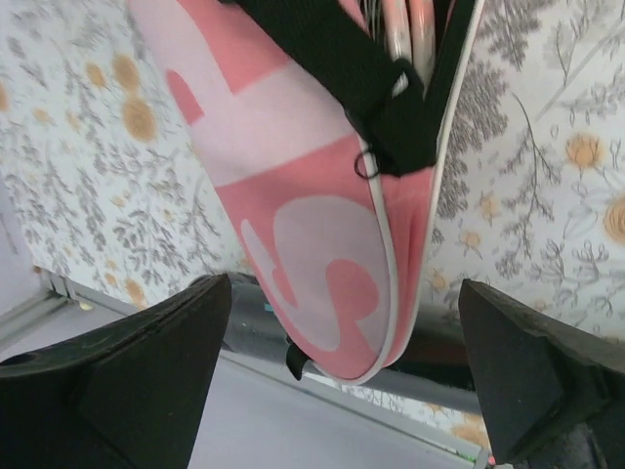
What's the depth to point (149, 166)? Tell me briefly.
I'd say 41.8 centimeters.

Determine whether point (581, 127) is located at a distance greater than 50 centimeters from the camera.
nope

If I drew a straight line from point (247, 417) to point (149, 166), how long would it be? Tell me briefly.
Straight line: 31.7 centimeters.

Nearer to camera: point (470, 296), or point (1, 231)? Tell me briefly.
Point (470, 296), by the look of it.

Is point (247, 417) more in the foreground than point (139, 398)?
nope

